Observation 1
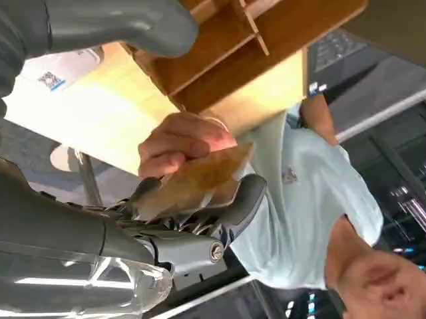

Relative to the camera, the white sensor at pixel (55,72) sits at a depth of 31.5 cm.
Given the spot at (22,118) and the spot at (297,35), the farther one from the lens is the spot at (22,118).
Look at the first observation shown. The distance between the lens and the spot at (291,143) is 68.6 cm.
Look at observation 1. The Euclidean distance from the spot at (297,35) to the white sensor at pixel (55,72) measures 26.1 cm.
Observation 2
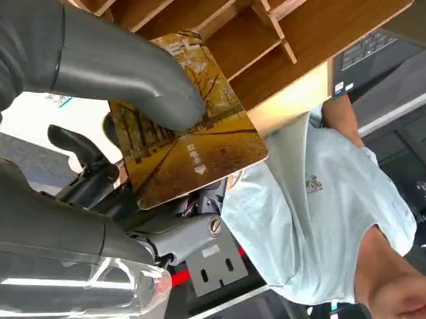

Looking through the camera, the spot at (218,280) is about 102.5 cm away.
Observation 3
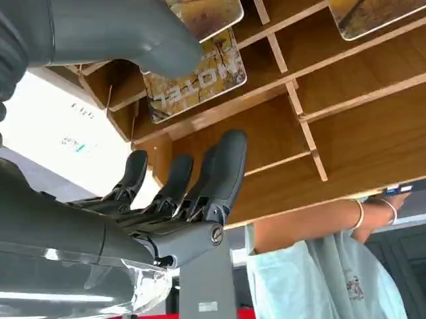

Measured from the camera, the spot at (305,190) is 19.6 cm away.
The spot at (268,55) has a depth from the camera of 16.3 cm.
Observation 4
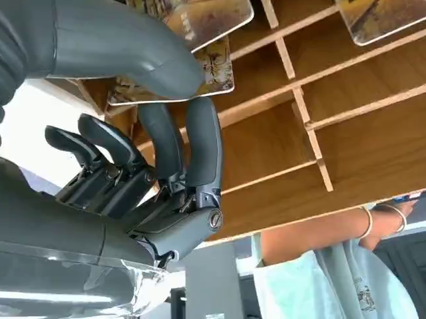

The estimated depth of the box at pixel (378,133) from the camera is 19.2 cm.
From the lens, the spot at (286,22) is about 13.4 cm away.
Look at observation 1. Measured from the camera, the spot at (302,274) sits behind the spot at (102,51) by 26.8 cm.
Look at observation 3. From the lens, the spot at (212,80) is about 14.1 cm away.
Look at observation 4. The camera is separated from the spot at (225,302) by 101.0 cm.
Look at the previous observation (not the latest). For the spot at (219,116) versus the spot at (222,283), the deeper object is the spot at (222,283).
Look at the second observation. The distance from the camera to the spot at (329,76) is 54.5 cm.
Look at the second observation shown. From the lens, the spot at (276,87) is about 25.3 cm away.
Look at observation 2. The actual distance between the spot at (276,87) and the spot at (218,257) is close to 93.0 cm.
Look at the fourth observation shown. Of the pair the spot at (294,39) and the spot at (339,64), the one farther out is the spot at (294,39).
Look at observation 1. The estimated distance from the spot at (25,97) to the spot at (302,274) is 56.6 cm.
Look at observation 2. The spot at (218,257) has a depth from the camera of 107.7 cm.
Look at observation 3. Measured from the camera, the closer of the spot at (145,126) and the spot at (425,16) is the spot at (425,16).
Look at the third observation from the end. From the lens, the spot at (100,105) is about 33.9 cm away.
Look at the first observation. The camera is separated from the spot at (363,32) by 32.5 cm.
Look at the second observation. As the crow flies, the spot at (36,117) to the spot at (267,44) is 26.9 cm.
